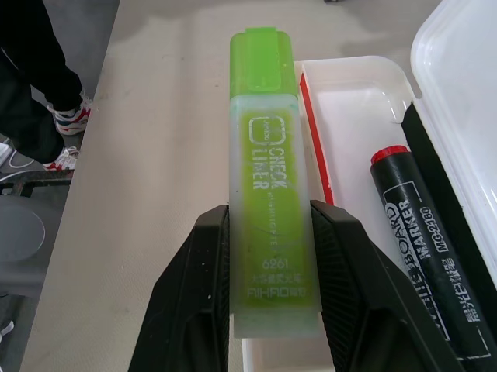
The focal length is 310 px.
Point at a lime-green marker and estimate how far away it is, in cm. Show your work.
Location: (267, 194)
Edge pixels: (229, 185), (306, 179)
Span in the image = √((306 − 229)² + (185 − 179)²) = 77 px
Real span ≈ 2.3 cm
Distance = focal length × real span / span in the image = 310 × 2.3 / 77 = 9.3 cm
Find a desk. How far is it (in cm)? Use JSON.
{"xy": [155, 155], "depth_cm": 16.7}
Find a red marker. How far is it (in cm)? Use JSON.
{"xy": [424, 225], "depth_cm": 11.8}
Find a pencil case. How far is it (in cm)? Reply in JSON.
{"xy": [353, 101], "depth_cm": 16.5}
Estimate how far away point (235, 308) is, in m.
0.08
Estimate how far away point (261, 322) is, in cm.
8.1
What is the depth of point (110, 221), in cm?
15.1
